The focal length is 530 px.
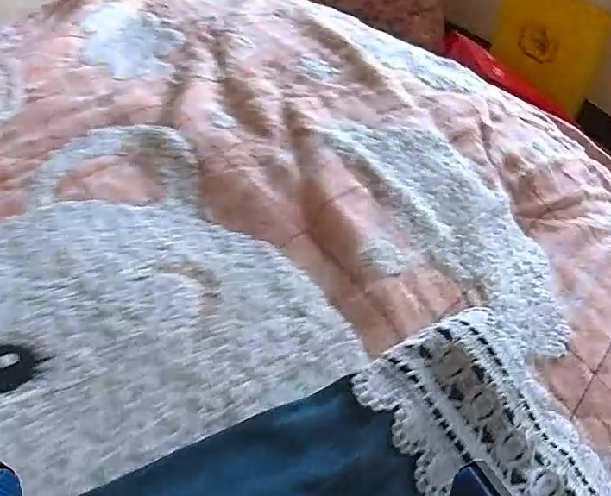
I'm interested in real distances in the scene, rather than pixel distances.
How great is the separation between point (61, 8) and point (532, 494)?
56.0 centimetres

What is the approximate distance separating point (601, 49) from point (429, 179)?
1306 mm

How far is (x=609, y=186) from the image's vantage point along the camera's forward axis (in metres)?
0.343

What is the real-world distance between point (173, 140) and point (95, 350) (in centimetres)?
15.1

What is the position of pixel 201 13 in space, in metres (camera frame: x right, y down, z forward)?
(-0.091, -0.226, 0.466)

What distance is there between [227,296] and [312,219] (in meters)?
0.061

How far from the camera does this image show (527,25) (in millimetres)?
1298

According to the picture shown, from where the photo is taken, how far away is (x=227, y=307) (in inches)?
8.62

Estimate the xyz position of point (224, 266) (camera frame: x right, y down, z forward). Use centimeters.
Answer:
(-3.6, 0.8, 23.7)

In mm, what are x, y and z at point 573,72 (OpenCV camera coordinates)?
(734, -495, 1267)

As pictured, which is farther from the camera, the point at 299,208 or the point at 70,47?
the point at 70,47

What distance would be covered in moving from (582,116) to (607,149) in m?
0.113

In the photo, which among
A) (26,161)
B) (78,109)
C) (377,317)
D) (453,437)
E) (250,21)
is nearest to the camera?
(453,437)

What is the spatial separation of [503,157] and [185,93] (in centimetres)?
21.3

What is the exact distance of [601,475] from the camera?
0.169 metres

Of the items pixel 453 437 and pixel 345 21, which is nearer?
pixel 453 437

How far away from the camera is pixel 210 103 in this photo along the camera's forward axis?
33.9 cm

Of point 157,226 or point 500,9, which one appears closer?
point 157,226

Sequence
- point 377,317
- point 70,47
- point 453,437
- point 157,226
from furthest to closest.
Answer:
point 70,47 > point 157,226 > point 377,317 > point 453,437

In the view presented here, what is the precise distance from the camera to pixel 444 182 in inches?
11.41

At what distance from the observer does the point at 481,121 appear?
1.155 ft

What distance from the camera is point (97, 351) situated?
0.653ft

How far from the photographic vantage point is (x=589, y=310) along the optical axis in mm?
250
